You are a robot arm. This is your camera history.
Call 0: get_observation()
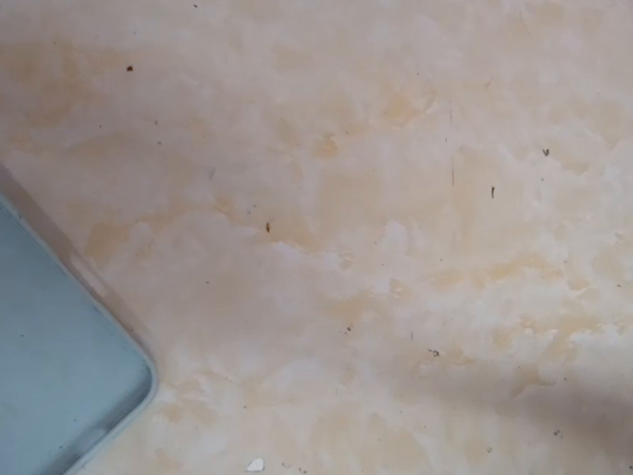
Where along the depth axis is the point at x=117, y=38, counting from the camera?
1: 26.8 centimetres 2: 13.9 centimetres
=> 1
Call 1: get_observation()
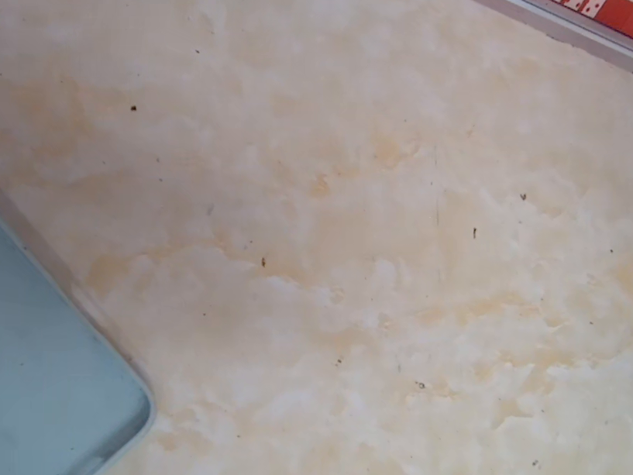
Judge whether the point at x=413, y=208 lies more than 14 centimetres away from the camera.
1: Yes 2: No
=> 1
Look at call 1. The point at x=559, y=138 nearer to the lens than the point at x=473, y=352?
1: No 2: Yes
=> 1
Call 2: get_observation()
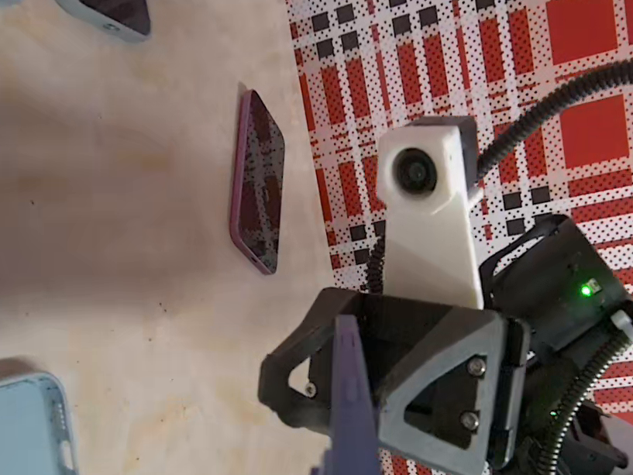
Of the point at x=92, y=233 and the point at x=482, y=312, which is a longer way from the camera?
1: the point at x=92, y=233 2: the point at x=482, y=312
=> 1
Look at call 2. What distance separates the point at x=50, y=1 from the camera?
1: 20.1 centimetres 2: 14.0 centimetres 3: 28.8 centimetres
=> 3
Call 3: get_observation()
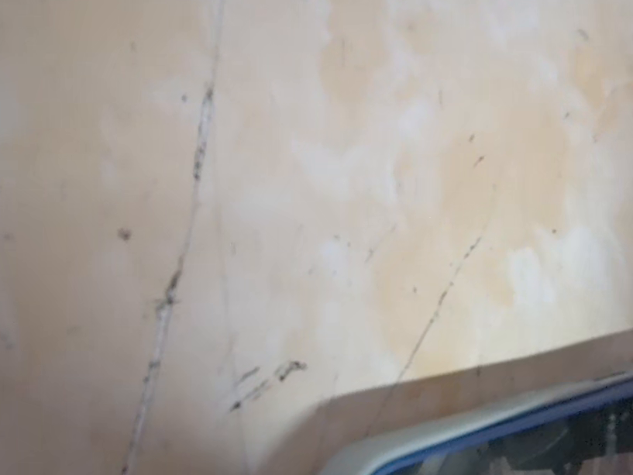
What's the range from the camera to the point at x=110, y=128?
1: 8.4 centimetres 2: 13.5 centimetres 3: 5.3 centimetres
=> 1
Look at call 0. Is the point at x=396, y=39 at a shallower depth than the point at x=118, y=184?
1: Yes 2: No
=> 2
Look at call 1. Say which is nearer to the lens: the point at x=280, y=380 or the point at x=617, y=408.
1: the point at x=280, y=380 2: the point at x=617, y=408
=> 1
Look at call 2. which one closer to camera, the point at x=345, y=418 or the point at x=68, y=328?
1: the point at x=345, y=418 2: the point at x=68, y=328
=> 1
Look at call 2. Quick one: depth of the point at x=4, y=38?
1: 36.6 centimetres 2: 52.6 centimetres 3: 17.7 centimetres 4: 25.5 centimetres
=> 4
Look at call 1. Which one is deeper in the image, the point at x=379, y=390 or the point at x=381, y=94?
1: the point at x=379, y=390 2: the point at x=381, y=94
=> 2
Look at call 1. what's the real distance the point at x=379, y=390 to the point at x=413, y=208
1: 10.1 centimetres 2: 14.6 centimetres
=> 1
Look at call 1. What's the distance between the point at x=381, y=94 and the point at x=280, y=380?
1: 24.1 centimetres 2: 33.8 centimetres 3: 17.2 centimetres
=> 3
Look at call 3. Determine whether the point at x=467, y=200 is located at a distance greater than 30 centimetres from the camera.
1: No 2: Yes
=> 1
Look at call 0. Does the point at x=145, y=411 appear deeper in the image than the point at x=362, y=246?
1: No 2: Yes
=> 1
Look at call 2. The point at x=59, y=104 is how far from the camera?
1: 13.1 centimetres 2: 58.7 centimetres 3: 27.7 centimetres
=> 3
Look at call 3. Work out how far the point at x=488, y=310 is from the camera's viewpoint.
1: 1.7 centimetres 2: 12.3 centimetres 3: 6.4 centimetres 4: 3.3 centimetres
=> 2
